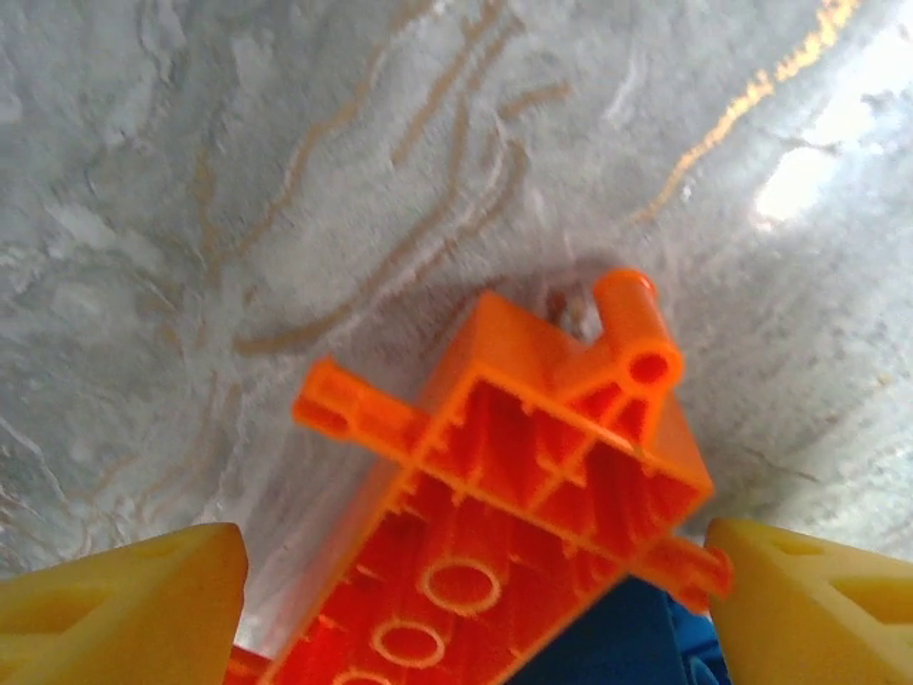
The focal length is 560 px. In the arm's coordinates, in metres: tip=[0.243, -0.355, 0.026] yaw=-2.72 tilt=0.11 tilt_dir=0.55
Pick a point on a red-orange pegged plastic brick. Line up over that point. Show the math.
Red-orange pegged plastic brick: at (500, 485)
Where the gripper would land: (471, 554)
Offset right in the picture ≈ 0.005 m
Offset up in the picture ≈ 0.028 m
Picture right, in the arm's axes = (cos(yaw), sin(yaw)) = (cos(-2.72), sin(-2.72)) = (-0.912, -0.409)
Picture up, in the arm's axes = (-sin(yaw), cos(yaw)) = (0.409, -0.912)
Move = offset right × picture right + offset up × picture up = 0.005 × (-0.912, -0.409) + 0.028 × (0.409, -0.912) = (0.007, -0.028) m
Goal = tip + move = (0.243, -0.355) + (0.007, -0.028) = (0.250, -0.383) m
Distance to move = √(0.007² + (-0.028)²) = 0.029 m
Lined up already (within 0.02 m)? 0.029 ≥ 0.02, so no
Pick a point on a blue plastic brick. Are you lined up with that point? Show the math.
Blue plastic brick: at (609, 645)
Where the gripper would land: (471, 554)
Offset right in the picture ≈ 0.024 m
Offset up in the picture ≈ -0.015 m
Picture right, in the arm's axes = (cos(yaw), sin(yaw)) = (cos(-2.72), sin(-2.72)) = (-0.912, -0.409)
Picture up, in the arm's axes = (-sin(yaw), cos(yaw)) = (0.409, -0.912)
Move = offset right × picture right + offset up × picture up = 0.024 × (-0.912, -0.409) + (-0.015) × (0.409, -0.912) = (-0.028, 0.004) m
Goal = tip + move = (0.243, -0.355) + (-0.028, 0.004) = (0.215, -0.351) m
Distance to move = √((-0.028)² + 0.004²) = 0.028 m
Lined up (within 0.02 m)? 0.028 ≥ 0.02, so no
